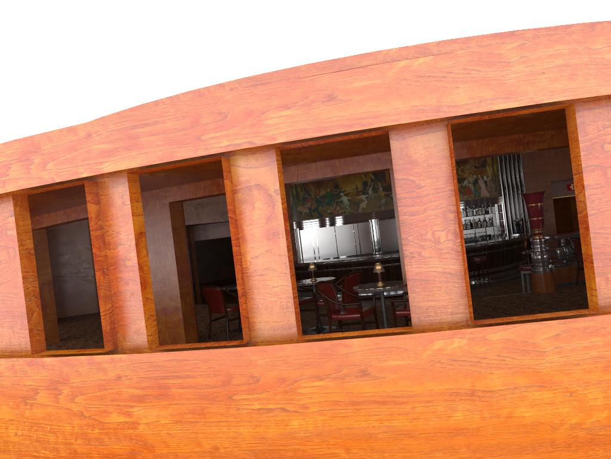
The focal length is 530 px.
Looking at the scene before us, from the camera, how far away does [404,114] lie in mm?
3679

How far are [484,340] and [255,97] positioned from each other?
237cm

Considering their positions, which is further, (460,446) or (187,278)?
(187,278)

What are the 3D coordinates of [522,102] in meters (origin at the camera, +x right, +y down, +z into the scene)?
(1.47, -0.91, 3.58)

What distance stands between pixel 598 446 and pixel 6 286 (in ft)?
16.8

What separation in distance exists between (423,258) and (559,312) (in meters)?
1.02

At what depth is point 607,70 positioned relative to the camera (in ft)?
11.6

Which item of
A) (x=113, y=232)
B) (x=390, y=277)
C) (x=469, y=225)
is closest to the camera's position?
(x=113, y=232)

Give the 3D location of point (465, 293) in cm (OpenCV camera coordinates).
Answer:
(117, 41, 386)

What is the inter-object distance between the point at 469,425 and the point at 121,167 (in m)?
3.23

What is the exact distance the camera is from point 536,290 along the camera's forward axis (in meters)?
8.57

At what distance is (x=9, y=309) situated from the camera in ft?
16.5

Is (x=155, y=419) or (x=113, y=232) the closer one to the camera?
(x=155, y=419)

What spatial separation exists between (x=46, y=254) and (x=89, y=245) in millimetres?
4683

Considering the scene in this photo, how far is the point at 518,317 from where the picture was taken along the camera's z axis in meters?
3.76

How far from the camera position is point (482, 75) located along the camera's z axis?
3.61 metres

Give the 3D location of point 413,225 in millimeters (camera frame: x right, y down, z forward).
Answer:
(798, -87, 3900)

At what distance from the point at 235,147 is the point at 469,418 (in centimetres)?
254

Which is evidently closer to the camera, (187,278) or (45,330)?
(187,278)

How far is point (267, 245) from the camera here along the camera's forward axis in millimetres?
4122

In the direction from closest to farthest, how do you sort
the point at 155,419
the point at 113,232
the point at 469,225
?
the point at 155,419, the point at 113,232, the point at 469,225

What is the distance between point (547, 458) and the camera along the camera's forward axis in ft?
11.8

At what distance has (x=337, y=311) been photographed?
20.3 feet
